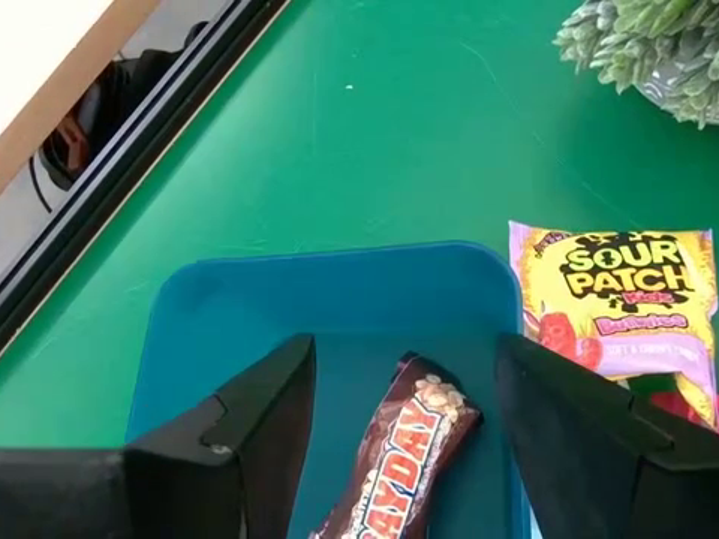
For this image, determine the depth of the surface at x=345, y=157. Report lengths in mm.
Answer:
255 mm.
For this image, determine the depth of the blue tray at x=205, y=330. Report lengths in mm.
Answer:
196 mm.
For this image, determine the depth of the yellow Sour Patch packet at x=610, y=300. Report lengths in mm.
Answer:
159 mm.
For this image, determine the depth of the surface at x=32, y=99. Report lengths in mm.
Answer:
333 mm.
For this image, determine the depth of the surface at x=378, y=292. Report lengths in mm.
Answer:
183 mm.
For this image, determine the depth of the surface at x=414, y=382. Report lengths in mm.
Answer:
180 mm.
